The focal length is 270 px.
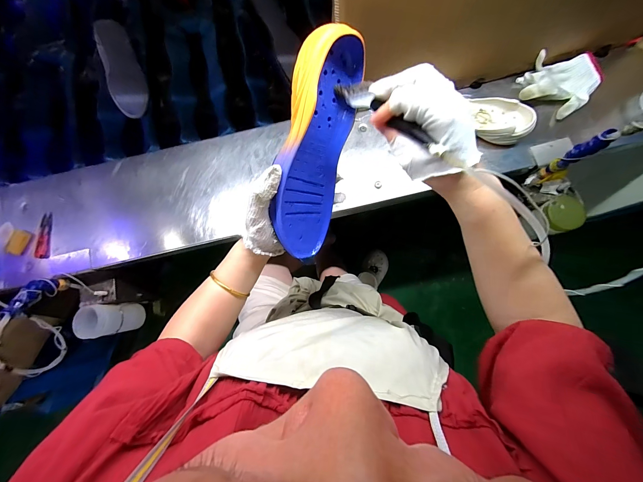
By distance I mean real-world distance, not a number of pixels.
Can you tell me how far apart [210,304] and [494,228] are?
1.108 feet

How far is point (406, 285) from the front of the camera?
130.2 centimetres

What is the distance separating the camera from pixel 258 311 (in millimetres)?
656

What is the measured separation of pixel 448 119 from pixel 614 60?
788 millimetres

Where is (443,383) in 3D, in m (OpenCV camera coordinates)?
(0.108, 0.126, 0.242)

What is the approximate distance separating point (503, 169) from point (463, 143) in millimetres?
413

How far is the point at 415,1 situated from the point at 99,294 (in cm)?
90.7

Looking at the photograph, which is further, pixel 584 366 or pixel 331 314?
pixel 331 314

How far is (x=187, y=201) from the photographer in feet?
1.98

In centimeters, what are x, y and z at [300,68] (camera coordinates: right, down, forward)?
(-2.3, -18.4, 29.2)

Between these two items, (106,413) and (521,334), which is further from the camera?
(521,334)

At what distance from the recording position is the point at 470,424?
198mm

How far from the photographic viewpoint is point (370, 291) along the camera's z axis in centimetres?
51.4

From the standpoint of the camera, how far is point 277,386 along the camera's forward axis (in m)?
0.24

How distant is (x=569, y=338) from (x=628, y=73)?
0.81 m

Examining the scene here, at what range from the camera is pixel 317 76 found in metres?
0.28

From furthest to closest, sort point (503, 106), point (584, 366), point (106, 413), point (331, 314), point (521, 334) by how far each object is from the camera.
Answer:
1. point (503, 106)
2. point (331, 314)
3. point (521, 334)
4. point (584, 366)
5. point (106, 413)

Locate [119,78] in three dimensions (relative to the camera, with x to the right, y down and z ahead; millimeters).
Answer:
(-487, -391, 659)

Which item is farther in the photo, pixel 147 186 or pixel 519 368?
pixel 147 186

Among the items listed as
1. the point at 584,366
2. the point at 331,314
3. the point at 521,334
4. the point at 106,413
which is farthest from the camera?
the point at 331,314

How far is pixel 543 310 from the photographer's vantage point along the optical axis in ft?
0.92

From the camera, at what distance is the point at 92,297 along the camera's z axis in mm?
652

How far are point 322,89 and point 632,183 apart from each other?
0.98 metres
